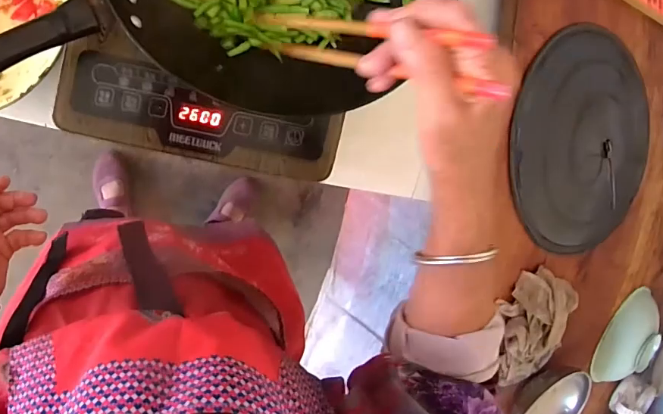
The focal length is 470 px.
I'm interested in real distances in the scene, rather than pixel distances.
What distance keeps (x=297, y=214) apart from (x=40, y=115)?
0.910 meters

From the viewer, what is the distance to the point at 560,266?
1.983ft

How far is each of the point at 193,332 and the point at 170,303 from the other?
103 mm

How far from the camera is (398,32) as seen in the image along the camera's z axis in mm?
231

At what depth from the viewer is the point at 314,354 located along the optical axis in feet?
4.038

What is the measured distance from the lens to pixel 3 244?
365 millimetres

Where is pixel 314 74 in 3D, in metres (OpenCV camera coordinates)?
(-0.014, -0.126, 0.435)

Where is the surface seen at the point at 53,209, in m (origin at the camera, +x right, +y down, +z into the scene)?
(-0.684, 0.028, 1.019)

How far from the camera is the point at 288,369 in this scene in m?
0.313

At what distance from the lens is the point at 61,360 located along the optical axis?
0.246 metres

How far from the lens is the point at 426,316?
330mm

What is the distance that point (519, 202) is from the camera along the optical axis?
551mm

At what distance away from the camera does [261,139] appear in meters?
0.437

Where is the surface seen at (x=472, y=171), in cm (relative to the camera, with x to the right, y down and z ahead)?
(8.0, -1.6, 25.3)
